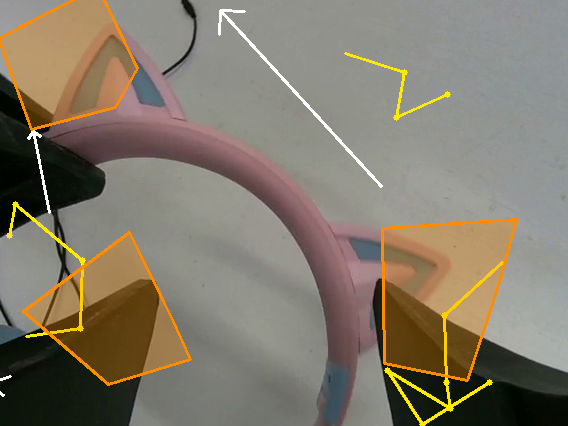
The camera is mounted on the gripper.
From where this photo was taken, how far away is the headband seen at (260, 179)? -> 17.3cm.
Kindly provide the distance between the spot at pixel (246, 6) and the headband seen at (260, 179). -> 31.0cm.
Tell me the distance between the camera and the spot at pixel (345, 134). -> 36.0cm.
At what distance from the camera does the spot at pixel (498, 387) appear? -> 6.8cm.
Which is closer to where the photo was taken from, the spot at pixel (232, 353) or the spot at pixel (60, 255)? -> The spot at pixel (232, 353).
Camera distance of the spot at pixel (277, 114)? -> 37.9cm.
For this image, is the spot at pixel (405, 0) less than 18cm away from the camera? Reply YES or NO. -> NO.
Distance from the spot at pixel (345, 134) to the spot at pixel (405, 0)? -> 13.4cm.
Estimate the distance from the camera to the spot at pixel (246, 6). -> 42.5cm.
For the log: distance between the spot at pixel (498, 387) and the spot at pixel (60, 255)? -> 38.1cm.
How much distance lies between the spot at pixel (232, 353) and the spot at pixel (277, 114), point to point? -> 19.6cm.
